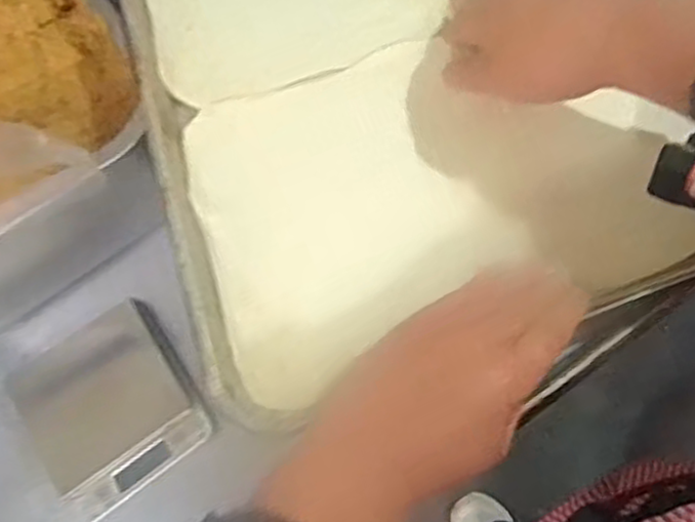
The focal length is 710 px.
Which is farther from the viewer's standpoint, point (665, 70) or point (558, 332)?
point (558, 332)

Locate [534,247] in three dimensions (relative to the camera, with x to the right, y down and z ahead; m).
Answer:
(0.114, -0.007, 0.419)

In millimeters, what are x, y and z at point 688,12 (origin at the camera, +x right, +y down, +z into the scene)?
(158, -115, 298)

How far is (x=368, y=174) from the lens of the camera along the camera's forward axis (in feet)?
1.46

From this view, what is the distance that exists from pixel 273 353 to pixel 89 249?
11.35 inches

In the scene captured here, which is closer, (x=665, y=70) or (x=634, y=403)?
(x=665, y=70)

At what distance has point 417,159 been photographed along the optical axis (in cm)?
43.9

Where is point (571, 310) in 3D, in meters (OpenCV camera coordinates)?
(0.119, 0.026, 0.364)

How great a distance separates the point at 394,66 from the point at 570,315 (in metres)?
0.20

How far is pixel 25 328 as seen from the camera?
637 millimetres

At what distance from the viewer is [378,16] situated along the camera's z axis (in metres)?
0.47

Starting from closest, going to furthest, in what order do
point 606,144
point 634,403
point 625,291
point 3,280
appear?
1. point 625,291
2. point 606,144
3. point 3,280
4. point 634,403

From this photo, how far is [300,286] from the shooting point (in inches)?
17.21

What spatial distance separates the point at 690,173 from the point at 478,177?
13.5 centimetres

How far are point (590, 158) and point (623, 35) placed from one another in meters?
0.11

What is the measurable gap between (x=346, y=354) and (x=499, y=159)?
0.15 m

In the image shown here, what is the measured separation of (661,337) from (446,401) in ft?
2.95

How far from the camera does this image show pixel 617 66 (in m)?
0.32

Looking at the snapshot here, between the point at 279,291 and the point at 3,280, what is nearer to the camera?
the point at 279,291

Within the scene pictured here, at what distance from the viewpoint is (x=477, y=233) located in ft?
1.40

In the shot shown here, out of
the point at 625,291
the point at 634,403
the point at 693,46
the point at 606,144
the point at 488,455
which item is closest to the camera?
the point at 693,46

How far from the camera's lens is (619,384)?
3.705ft

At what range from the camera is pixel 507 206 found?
0.42m
